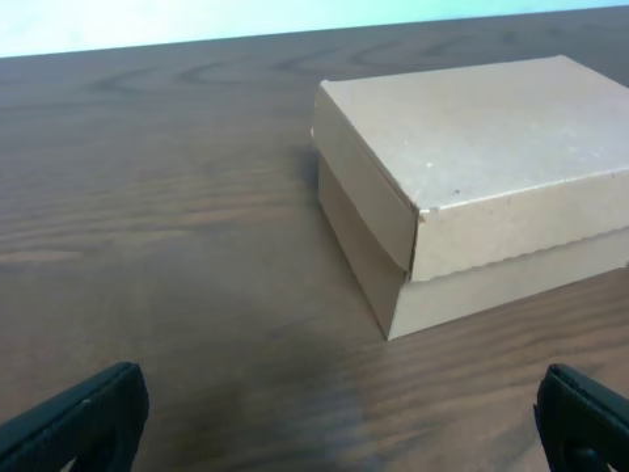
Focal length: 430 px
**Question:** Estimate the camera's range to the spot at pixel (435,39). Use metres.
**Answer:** about 0.580 metres

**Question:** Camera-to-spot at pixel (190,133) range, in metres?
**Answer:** about 0.407 metres

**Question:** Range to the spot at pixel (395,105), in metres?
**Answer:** about 0.242 metres

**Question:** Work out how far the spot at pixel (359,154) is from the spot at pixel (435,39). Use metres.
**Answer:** about 0.449 metres

